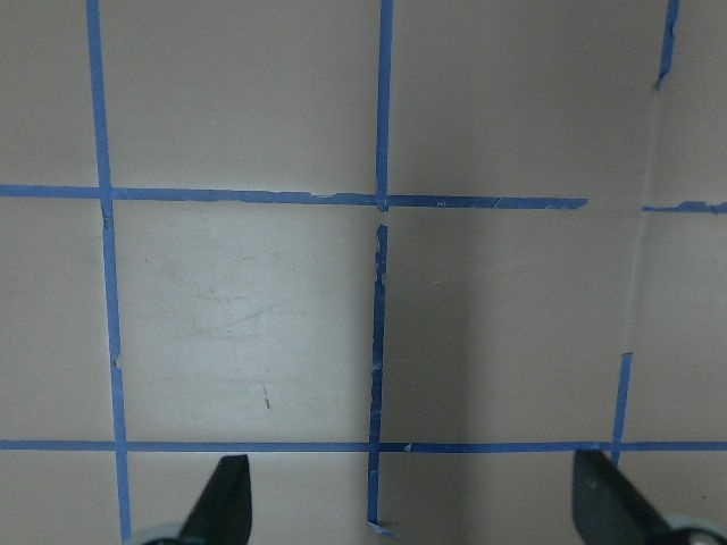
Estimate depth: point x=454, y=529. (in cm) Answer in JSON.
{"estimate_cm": 53.9}
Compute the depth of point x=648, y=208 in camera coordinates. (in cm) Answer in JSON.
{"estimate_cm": 48.5}
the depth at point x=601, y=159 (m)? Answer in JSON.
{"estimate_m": 0.474}
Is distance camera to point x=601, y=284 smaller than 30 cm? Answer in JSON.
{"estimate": false}
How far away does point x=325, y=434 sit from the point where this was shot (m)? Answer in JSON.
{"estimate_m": 0.512}
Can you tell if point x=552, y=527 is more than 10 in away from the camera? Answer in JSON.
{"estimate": true}
